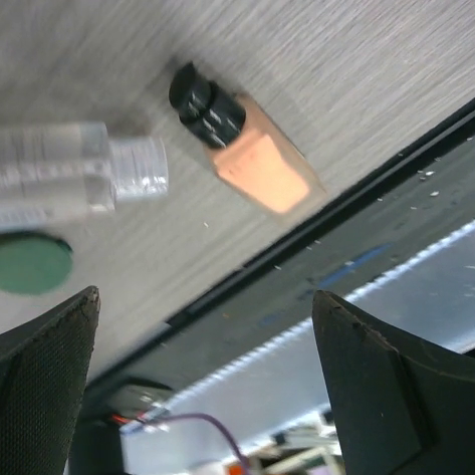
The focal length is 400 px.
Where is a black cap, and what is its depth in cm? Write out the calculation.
Position in the image: (209, 110)
Endpoints: (172, 81), (237, 136)
Apparent span = √((237 - 172)² + (136 - 81)²) = 85 px
True span ≈ 3.4 cm
Depth = focal length × true span / apparent span = 400 × 3.4 / 85 = 16.0 cm
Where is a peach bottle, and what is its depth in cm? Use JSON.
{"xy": [253, 158], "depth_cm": 17.6}
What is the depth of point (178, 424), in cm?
56.4
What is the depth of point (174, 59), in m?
0.17
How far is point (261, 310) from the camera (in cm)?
36.2
